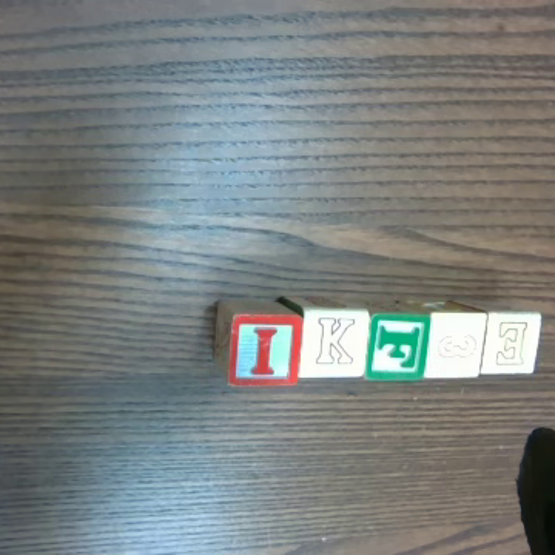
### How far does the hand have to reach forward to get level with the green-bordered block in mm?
115

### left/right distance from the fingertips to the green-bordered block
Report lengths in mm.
right: 66

